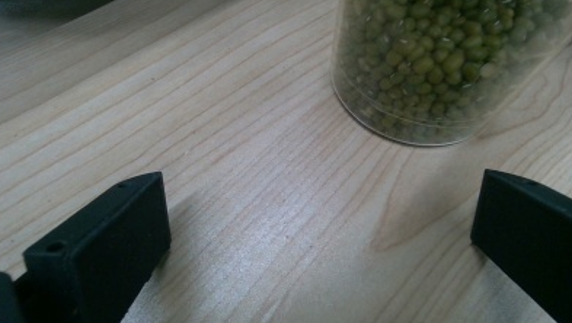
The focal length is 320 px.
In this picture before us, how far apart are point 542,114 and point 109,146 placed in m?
0.196

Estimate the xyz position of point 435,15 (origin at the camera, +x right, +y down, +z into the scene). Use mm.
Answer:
(41, -40, 86)

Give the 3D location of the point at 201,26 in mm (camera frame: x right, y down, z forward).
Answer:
(-44, -70, 165)

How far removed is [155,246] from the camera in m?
0.082

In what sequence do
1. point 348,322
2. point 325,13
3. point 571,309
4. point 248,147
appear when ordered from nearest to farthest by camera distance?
point 571,309, point 348,322, point 248,147, point 325,13

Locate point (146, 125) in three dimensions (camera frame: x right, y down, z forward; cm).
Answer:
(-6.2, -1.6, 14.0)

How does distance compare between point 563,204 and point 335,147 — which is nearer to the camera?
point 563,204

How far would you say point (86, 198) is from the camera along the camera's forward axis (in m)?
0.125

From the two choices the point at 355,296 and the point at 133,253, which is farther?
the point at 355,296

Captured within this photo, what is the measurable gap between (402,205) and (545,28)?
72 mm

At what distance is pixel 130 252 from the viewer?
71 millimetres

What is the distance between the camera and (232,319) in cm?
10.8

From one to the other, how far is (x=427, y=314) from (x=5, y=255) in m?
0.154

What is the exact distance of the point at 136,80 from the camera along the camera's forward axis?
0.150 m

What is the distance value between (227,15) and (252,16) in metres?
0.013

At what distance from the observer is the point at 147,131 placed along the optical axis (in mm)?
139

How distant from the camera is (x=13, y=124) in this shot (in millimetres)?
139

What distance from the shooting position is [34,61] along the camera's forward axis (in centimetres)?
15.5

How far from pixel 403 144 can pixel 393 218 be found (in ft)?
0.113

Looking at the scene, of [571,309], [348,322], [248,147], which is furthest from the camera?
[248,147]

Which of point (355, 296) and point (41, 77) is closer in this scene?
point (355, 296)

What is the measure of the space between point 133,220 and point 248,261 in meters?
0.054

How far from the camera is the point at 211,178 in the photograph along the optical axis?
0.130m
